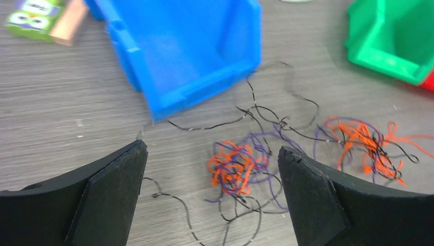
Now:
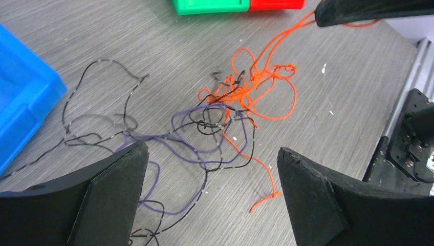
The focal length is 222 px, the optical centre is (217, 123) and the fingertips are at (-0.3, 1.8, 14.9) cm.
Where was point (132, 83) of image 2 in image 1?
[289, 94]
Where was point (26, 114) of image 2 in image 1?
[230, 77]
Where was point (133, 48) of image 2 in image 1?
[302, 70]
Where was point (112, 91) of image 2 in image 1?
[273, 92]
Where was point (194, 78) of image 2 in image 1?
[338, 116]
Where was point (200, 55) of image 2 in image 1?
[352, 100]
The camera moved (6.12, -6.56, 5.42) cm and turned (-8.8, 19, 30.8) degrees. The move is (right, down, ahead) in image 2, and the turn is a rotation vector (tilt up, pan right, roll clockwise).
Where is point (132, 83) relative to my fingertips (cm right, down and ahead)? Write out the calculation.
Same point in image 1: (289, 94)
Lens distortion: small
Corrected for the turn = (289, 94) rotated by (8.8, -19, -30.8) degrees = (184, 47)
Shift in x = 184 - 132 = 52 px
Pixels from centre = 184 - 217 = -33 px
Depth = (focal length · move right - pixels from centre · move ahead) / shift = (222 · 6.12 - (-33) · 5.42) / 52 = (1358.64 - (-178.86)) / 52 = 1537.5 / 52 = 29.6 cm
Right of the camera = (x - centre x) · depth / focal length = (132 - 217) · 29.6 / 222 = -11.3 cm
Down from the camera = (y - centre y) · depth / focal length = (83 - 123) · 29.6 / 222 = -5.3 cm
Offset = (right, down, depth) - fingertips = (-11.3, -5.3, 29.6) - (-0.3, 1.8, 14.9) = (-11.0, -7.1, 14.7) cm
Between the fingers? no
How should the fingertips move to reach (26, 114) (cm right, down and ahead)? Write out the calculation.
Same point in image 1: (230, 77)
Lens distortion: small
Corrected for the turn = (230, 77) rotated by (8.8, -19, -30.8) degrees = (119, 58)
Shift in x = 119 - 26 = 93 px
Pixels from centre = 119 - 217 = -98 px
Depth = (focal length · move right - pixels from centre · move ahead) / shift = (222 · 6.12 - (-98) · 5.42) / 93 = (1358.64 - (-531.16)) / 93 = 1889.8 / 93 = 20.3 cm
Right of the camera ≈ -17.7 cm
Down from the camera ≈ -0.9 cm
Offset = (right, down, depth) - fingertips = (-17.7, -0.9, 20.3) - (-0.3, 1.8, 14.9) = (-17.4, -2.7, 5.4) cm
Between the fingers? no
